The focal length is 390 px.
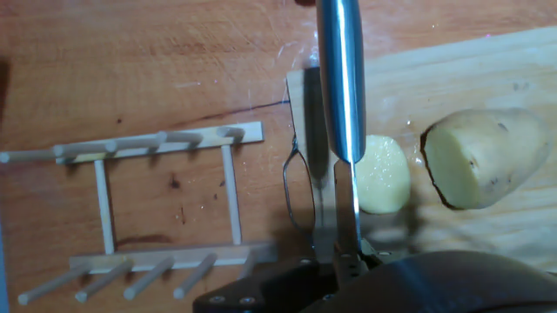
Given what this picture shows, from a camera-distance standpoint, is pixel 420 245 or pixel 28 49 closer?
pixel 420 245

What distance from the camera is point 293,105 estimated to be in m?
0.388

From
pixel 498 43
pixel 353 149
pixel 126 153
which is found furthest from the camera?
pixel 126 153

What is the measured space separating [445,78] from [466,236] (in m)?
0.153

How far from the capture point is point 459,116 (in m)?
0.333

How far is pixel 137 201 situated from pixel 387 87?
0.281 m

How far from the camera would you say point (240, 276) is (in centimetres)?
39.2

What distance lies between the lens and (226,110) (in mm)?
408

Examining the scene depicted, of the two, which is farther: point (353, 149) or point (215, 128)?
point (215, 128)

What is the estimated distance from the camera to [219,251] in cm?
39.7

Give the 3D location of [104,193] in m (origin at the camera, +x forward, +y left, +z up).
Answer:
(0.415, 0.189, -0.037)

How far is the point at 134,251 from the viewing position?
0.408 meters

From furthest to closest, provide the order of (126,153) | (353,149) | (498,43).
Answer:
(126,153) → (498,43) → (353,149)

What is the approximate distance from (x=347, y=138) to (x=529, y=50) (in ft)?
0.944

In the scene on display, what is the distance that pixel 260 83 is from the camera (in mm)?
405

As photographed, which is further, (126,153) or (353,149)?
(126,153)

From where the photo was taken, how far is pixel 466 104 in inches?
14.89

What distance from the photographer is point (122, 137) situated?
41.2cm

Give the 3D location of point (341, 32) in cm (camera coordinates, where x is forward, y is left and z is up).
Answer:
(18.8, -2.7, 6.0)

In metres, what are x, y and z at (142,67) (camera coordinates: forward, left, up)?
(0.411, 0.148, 0.095)

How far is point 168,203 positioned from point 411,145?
0.833ft

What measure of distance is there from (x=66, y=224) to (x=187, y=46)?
228mm

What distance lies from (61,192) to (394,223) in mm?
347
